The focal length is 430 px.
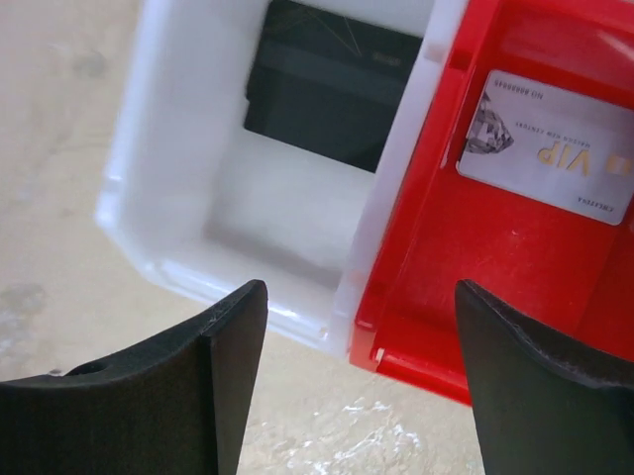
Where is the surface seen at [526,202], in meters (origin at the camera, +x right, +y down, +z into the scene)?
(0.111, -0.019, 0.217)

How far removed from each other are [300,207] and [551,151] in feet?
0.453

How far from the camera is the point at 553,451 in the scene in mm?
68

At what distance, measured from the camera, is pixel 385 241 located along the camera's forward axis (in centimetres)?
16.5

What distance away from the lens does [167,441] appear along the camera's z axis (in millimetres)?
78

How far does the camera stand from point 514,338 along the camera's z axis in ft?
0.286

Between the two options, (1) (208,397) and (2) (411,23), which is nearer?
(1) (208,397)

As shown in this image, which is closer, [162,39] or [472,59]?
[472,59]

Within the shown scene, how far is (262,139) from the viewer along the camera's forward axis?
0.253 meters

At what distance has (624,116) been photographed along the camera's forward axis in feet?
0.651

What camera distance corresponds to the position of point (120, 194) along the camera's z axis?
19.3 centimetres

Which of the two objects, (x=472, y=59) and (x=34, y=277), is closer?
(x=472, y=59)

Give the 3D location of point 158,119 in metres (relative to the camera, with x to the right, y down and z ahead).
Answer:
(-0.067, -0.050, 0.192)

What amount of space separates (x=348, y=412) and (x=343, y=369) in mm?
28

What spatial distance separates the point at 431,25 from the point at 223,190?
15.3cm

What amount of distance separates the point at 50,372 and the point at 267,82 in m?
0.248

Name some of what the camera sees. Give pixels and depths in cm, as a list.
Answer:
- VIP card [555,147]: 20.9 cm
- black card [333,83]: 22.7 cm
- white bin [184,198]: 23.2 cm
- red bin [491,257]: 22.5 cm

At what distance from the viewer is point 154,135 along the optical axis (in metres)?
0.193
